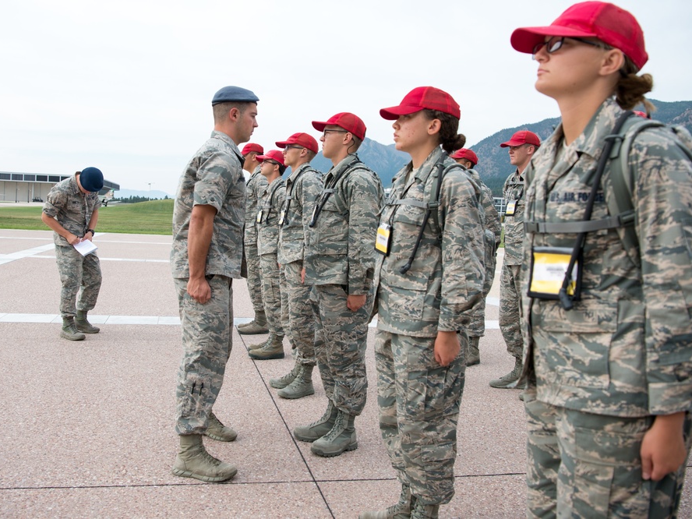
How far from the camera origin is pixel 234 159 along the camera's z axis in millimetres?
3471

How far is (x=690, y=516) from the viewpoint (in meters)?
3.11

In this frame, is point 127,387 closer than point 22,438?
No

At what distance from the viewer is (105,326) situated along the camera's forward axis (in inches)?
280

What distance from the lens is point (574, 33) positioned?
176 cm

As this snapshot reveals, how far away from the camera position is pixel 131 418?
4.14 metres

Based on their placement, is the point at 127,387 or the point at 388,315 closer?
the point at 388,315

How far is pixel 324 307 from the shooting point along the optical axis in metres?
4.00

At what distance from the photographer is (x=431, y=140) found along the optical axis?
9.66ft

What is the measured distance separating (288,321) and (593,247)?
3.76 m

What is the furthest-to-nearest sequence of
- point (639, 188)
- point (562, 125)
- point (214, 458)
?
point (214, 458), point (562, 125), point (639, 188)

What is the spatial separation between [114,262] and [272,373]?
8708 mm

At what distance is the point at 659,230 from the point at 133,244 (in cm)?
1765

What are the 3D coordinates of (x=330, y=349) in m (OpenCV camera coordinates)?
(-0.11, 0.62, 3.94)

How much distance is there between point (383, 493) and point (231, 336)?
1325 millimetres

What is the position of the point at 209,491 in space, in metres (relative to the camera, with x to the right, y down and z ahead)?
(-0.76, 1.29, 3.19)

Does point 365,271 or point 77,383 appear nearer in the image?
point 365,271

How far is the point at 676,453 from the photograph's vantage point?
1573mm

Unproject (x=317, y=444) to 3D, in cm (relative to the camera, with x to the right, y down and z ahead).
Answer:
(-19, 121, 376)

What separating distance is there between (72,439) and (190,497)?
1.13 metres

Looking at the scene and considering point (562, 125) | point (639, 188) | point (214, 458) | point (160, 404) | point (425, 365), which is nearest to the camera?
point (639, 188)

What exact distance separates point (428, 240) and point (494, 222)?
11.7 ft

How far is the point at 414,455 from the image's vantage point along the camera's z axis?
8.93 ft
